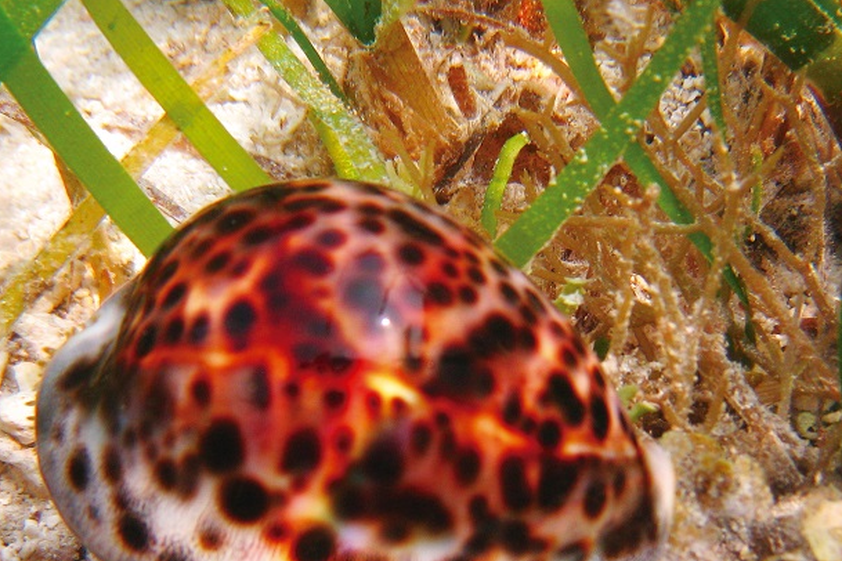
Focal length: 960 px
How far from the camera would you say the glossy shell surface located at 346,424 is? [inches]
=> 4.7
